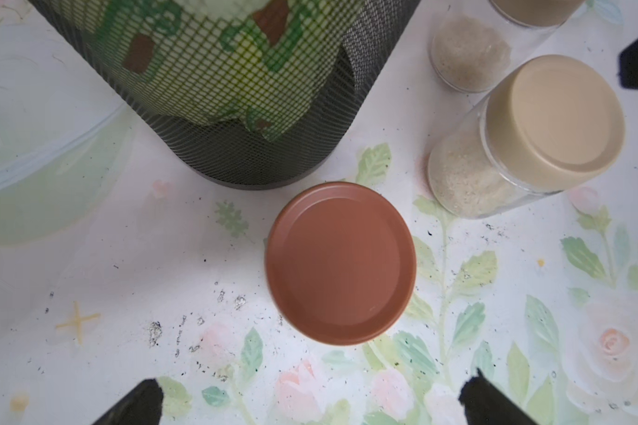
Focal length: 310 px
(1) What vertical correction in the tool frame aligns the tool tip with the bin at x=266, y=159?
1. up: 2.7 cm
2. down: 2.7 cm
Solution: 1. up: 2.7 cm
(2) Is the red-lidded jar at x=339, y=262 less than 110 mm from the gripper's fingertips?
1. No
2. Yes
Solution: 2. Yes
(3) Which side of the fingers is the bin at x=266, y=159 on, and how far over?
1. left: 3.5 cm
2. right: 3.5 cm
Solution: 1. left: 3.5 cm
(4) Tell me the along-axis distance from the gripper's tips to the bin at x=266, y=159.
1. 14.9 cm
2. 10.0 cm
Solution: 1. 14.9 cm
